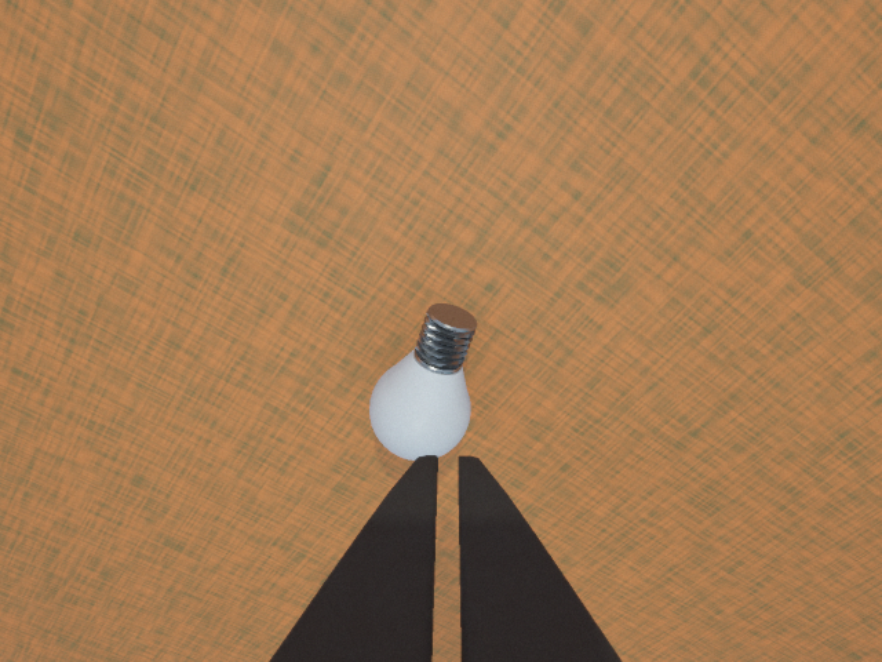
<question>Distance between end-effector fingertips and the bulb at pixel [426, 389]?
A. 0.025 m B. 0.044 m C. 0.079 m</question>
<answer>A</answer>
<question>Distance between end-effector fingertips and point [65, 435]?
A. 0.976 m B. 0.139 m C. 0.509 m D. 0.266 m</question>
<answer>B</answer>
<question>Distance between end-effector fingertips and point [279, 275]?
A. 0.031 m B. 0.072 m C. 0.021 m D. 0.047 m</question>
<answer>B</answer>
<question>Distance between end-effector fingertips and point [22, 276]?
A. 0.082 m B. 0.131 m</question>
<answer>B</answer>
